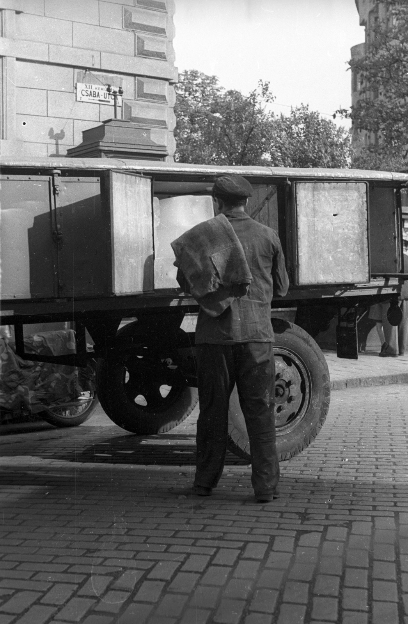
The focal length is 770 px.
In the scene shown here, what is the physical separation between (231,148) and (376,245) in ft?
98.0

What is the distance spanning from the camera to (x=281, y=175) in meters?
5.65

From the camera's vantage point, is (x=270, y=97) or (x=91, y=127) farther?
(x=270, y=97)

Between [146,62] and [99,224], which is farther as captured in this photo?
[146,62]

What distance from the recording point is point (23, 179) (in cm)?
496

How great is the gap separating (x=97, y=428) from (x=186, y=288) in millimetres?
3146

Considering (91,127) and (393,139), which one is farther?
(393,139)

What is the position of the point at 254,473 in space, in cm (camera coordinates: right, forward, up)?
(30, 459, -96)

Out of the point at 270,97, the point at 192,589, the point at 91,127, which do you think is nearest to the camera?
the point at 192,589

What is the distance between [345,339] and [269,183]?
1436 mm

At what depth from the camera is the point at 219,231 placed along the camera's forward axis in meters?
4.59

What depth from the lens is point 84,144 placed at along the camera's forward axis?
12.1 meters

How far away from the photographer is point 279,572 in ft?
11.0

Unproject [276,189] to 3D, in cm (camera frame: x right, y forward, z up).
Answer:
(56, 595, 94)

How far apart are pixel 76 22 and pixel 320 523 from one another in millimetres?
10926

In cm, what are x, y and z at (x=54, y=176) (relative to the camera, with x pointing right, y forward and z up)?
(-98, 502, 88)

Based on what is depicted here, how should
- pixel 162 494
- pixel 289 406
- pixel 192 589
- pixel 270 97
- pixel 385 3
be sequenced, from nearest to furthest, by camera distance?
pixel 192 589 < pixel 162 494 < pixel 289 406 < pixel 385 3 < pixel 270 97

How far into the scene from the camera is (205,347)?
4645mm

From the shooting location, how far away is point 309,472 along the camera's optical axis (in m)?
5.31

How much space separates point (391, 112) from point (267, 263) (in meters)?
20.8

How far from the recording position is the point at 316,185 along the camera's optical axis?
568 cm

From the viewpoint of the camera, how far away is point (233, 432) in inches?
203

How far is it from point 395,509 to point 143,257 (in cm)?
228
